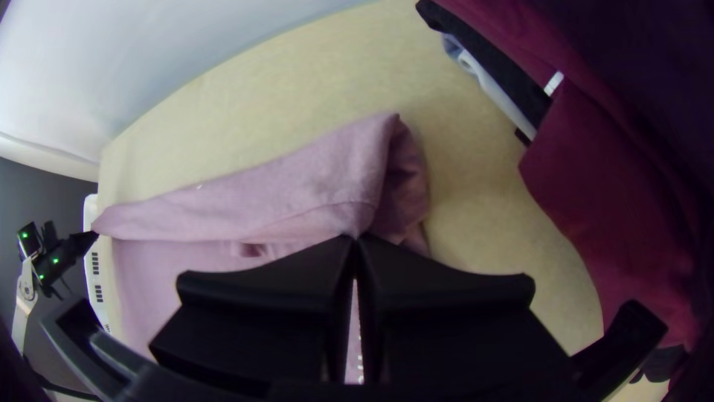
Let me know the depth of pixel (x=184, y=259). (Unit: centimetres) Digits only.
21.5
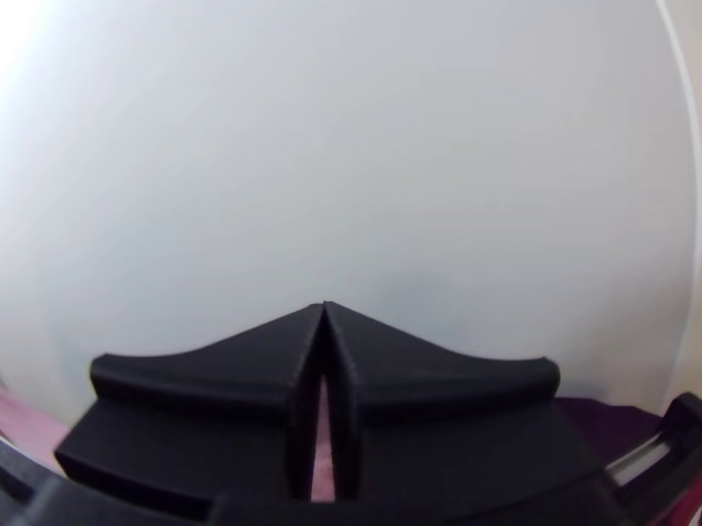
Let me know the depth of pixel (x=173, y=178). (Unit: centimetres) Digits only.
37.3
